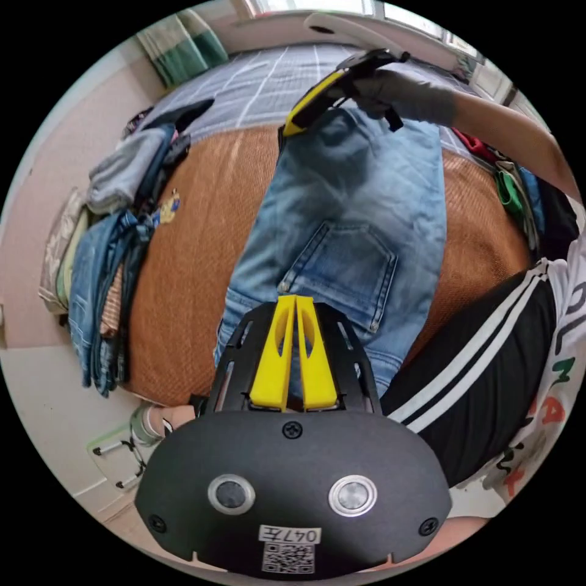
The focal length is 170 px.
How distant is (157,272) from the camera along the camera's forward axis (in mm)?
432

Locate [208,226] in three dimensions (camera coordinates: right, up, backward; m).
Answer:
(-0.248, 0.207, -0.425)

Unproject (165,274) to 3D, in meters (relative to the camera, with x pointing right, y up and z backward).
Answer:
(-0.397, 0.077, -0.429)

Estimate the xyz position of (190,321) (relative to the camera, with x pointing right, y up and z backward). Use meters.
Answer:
(-0.292, -0.062, -0.420)

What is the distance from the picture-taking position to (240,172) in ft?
1.402

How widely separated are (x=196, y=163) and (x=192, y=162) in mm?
27

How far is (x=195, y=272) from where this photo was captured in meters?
0.421

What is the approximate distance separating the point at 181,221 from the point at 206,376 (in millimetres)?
472

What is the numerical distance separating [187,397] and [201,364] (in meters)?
0.150

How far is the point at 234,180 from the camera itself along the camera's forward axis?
0.427 metres

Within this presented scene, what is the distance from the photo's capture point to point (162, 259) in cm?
43.2

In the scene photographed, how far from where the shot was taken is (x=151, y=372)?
433mm

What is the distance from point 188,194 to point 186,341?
1.537 ft

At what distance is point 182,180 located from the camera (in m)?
0.443

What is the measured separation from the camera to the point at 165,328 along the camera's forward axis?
425 millimetres

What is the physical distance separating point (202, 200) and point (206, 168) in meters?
0.147

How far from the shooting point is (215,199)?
428 mm

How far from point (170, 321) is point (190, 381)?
0.188 m
